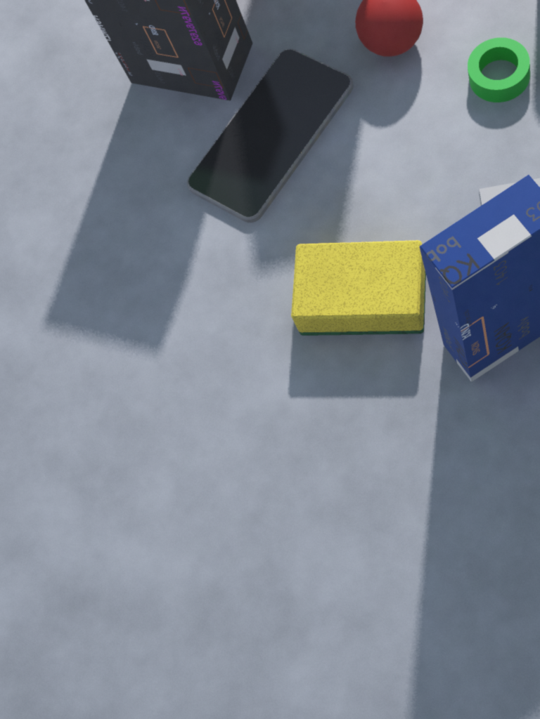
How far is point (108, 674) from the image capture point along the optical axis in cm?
94.2

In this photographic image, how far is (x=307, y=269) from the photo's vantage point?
0.988 meters

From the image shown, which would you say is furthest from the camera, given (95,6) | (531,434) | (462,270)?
(95,6)

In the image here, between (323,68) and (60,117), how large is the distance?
0.241 meters

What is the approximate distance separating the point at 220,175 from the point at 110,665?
0.410 meters

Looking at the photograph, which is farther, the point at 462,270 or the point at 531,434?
the point at 531,434

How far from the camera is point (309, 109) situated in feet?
3.526

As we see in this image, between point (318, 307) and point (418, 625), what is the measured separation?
0.250 m

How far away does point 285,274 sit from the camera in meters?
1.032

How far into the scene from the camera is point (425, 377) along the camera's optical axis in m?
0.973

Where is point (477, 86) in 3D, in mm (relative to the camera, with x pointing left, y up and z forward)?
(-169, 223, 1040)

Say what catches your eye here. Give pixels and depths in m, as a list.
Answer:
- ball (389, 25): 1.038 m
- box (488, 279): 0.826 m

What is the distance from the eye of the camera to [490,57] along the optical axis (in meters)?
1.055

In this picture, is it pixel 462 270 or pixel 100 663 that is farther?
pixel 100 663

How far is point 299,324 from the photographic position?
0.985 meters

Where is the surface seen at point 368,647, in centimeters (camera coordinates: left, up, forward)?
(-7.1, -20.6, 90.8)

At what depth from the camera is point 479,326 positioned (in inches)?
34.77

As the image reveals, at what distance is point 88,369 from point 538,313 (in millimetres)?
364
